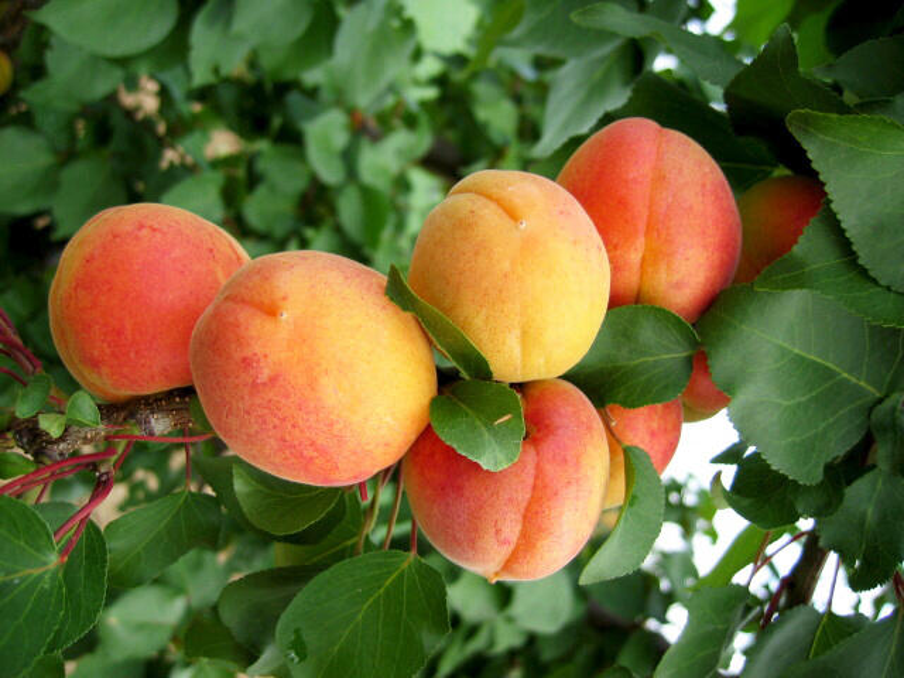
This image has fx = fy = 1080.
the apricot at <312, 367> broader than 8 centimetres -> no
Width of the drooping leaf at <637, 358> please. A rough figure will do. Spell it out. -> three centimetres
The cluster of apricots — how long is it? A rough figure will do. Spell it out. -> sixteen centimetres
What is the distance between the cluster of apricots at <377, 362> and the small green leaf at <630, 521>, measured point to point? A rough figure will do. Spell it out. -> seven centimetres
